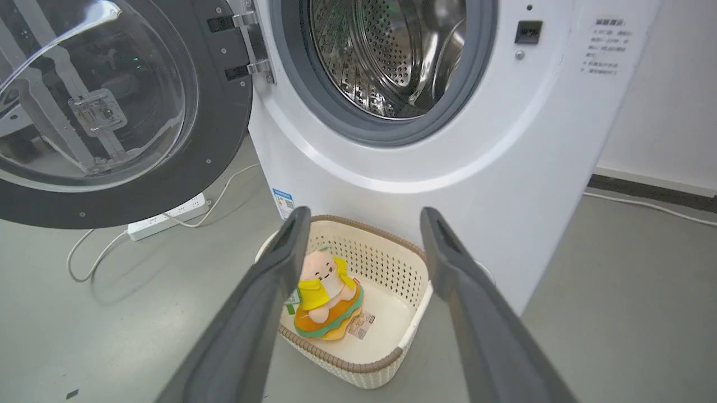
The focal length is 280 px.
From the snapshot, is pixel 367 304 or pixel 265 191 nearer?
pixel 367 304

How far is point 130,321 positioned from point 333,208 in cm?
53.7

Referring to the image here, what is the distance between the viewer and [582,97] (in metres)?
0.26

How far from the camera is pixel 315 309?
1.567ft

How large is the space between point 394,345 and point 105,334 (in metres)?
0.64

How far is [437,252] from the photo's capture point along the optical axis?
89mm

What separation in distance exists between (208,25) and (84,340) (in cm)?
71.9

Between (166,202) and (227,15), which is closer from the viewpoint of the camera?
(227,15)

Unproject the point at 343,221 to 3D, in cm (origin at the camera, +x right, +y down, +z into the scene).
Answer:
(-2.7, 4.7, 56.4)

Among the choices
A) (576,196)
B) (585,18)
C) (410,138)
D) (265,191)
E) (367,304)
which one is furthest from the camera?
(265,191)

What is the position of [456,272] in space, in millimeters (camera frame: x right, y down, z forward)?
(29, 22, 80)

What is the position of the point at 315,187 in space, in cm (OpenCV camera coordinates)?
(-8.8, -2.3, 59.9)

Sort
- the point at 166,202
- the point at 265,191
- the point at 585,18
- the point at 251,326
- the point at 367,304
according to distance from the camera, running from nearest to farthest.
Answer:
the point at 251,326
the point at 585,18
the point at 166,202
the point at 367,304
the point at 265,191

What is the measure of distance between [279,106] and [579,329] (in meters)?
0.71

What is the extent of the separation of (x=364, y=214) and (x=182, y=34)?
41.5 cm

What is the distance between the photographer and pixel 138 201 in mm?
467

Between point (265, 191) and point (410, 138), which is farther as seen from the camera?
point (265, 191)

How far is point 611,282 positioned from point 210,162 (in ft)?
2.76

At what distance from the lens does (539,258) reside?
1.297 feet

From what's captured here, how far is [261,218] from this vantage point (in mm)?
859

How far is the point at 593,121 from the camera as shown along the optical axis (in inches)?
10.59

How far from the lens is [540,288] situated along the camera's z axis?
567 millimetres

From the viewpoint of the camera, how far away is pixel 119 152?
0.41 m
